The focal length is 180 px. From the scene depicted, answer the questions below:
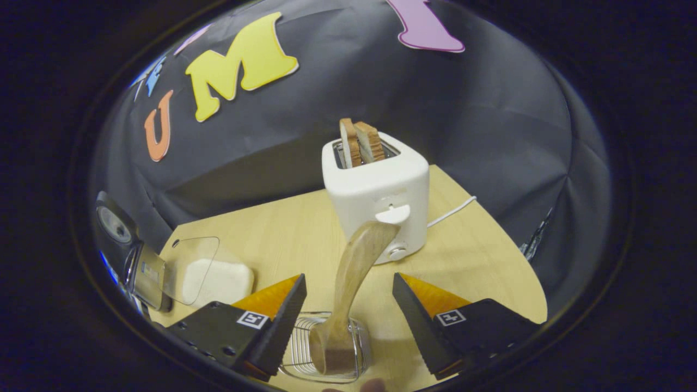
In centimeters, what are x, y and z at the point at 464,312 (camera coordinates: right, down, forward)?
(6.2, 5.9, 6.3)

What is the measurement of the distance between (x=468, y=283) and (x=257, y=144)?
20.25 inches

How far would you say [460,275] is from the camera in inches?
7.57

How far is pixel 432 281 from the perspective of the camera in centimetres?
20.1

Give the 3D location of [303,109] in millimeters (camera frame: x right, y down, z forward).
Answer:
(-85, -241, 304)

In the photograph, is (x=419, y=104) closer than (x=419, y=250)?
No

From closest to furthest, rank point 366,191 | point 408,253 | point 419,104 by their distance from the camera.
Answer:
1. point 366,191
2. point 408,253
3. point 419,104

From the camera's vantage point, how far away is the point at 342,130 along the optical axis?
0.856 feet

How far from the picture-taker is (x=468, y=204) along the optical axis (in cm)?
28.5

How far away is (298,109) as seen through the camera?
0.305 metres

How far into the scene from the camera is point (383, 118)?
318 millimetres

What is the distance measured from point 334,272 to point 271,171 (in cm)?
33.5

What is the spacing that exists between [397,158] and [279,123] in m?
0.292

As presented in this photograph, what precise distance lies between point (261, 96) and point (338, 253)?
40.6 centimetres

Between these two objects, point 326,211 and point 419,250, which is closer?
point 419,250

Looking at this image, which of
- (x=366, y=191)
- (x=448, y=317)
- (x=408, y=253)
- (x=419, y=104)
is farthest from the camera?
(x=419, y=104)

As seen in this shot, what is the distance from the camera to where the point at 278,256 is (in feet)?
1.057

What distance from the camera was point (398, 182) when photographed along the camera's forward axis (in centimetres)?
16.6

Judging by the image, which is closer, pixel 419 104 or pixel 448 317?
pixel 448 317

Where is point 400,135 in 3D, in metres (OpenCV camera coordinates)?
(0.124, -0.196, 0.351)

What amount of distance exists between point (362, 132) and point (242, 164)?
0.353 meters

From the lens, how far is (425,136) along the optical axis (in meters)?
0.353

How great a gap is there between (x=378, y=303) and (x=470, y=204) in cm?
26.1
